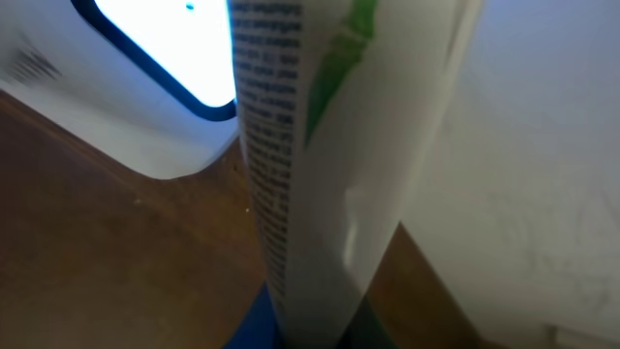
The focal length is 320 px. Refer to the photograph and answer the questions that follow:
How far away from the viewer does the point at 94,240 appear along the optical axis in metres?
0.16

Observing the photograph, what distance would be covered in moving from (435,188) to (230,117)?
232mm

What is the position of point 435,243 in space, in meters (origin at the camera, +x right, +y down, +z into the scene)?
(0.163, 0.090, 0.399)

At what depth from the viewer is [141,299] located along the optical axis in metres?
0.17

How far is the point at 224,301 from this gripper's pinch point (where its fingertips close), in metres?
0.14

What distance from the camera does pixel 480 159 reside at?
0.797 ft

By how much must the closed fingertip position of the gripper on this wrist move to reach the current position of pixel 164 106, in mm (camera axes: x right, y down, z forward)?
(-53, -60, 23)

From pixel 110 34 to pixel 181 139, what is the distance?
0.04 metres

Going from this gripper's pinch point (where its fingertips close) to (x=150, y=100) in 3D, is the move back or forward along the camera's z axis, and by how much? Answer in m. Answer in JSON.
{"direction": "forward", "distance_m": 0.020}

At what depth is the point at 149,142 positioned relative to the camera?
127mm

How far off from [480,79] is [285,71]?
0.18 meters

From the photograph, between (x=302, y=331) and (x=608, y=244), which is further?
(x=608, y=244)

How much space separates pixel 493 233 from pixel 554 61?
0.677 feet

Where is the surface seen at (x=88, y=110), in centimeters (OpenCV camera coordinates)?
(-8.5, -2.5, 12.1)

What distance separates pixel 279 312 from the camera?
65 mm

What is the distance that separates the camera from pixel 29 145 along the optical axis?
0.14 meters

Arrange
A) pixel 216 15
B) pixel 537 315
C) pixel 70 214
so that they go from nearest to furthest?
pixel 216 15 → pixel 70 214 → pixel 537 315

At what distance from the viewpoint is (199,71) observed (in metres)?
0.12

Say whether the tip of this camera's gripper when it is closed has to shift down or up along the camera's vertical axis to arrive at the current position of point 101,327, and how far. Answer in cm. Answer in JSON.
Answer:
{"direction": "down", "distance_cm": 4.4}

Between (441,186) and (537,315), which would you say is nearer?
(441,186)

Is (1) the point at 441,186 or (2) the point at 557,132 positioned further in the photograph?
(1) the point at 441,186

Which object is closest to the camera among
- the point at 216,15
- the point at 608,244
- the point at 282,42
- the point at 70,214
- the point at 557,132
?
the point at 282,42

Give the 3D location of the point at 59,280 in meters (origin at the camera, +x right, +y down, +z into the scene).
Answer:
(-0.117, 0.051, 0.147)

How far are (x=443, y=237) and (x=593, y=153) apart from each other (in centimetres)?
20.4

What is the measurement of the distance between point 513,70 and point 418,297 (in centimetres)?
36.6

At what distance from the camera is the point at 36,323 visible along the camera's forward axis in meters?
0.14

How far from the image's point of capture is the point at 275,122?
5.7 centimetres
